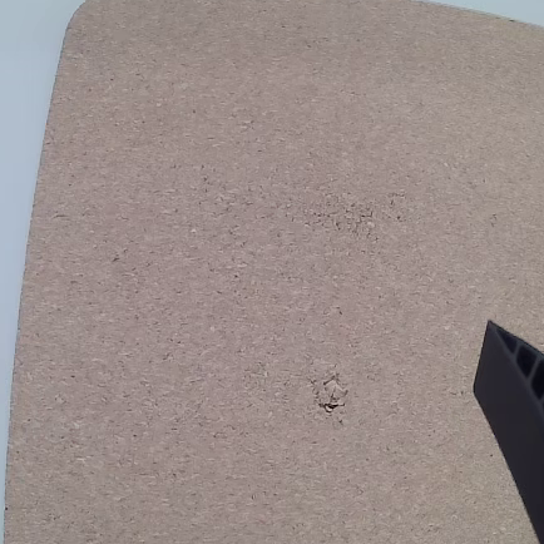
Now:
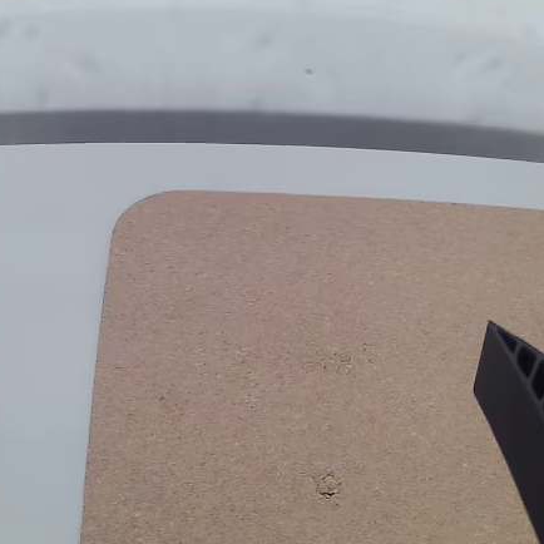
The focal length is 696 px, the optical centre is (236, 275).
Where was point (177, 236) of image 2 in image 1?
[150, 33]
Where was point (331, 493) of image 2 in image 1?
[334, 405]
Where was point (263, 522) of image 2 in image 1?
[242, 441]
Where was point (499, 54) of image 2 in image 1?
out of view
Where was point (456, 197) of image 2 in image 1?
[516, 12]
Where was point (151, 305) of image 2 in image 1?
[108, 126]
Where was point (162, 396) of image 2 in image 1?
[116, 257]
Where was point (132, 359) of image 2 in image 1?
[79, 202]
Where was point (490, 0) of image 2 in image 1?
out of view
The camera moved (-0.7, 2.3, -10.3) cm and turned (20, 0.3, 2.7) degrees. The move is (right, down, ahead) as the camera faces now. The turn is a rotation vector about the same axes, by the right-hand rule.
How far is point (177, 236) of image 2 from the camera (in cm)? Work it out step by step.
In image 1: (150, 33)
Lens distortion: too large to triangulate
Estimated depth ≈ 41.2 cm
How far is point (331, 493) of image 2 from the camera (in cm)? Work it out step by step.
In image 1: (334, 405)
Lens distortion: too large to triangulate
Estimated depth ≈ 32.5 cm
